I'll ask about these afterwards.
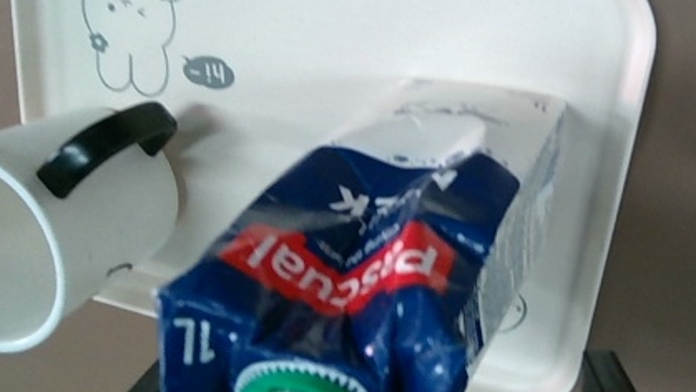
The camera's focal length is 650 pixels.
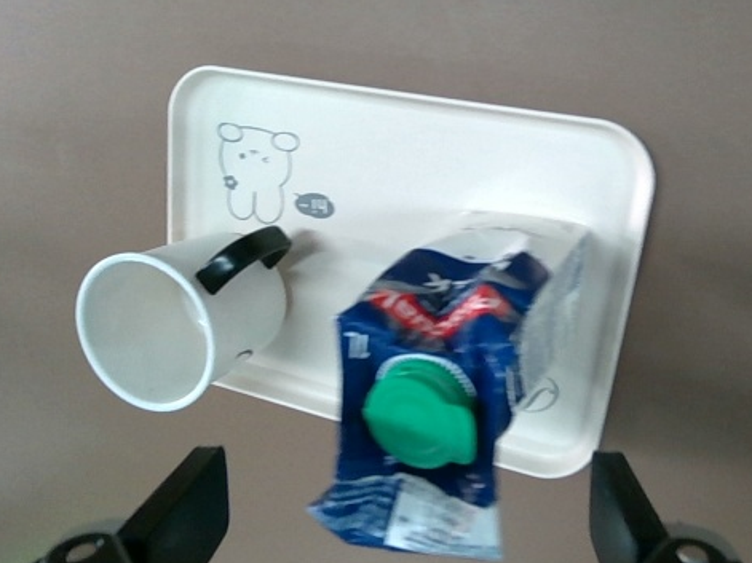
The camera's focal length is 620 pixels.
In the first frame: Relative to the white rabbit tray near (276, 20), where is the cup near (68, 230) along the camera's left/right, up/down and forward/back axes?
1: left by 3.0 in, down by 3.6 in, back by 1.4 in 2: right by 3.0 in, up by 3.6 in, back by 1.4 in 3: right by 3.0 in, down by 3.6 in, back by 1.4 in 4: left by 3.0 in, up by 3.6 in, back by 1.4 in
1
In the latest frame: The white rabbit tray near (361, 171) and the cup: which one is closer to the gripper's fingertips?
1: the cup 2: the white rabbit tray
2
